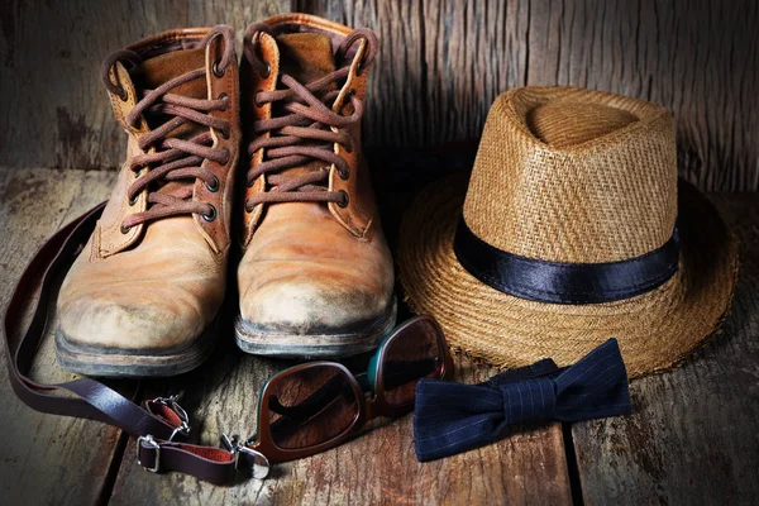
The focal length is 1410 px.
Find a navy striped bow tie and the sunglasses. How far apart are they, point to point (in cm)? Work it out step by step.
Navy striped bow tie: pixel (518, 400), depth ~ 86.2 cm
Sunglasses: pixel (340, 397), depth ~ 87.5 cm
Offset across the image ~ 10.8 cm
Depth offset = 87.5 - 86.2 = 1.3 cm
Total distance = sqrt(offset across the image**2 + depth offset**2) = sqrt(10.8**2 + 1.3**2) = 10.9 cm
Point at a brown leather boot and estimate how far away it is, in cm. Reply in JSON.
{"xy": [160, 211], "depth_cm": 93.9}
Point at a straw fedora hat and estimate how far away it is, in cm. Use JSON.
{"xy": [571, 237], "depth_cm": 91.4}
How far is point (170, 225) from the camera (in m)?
0.940
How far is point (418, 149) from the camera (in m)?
1.140
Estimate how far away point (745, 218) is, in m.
1.113
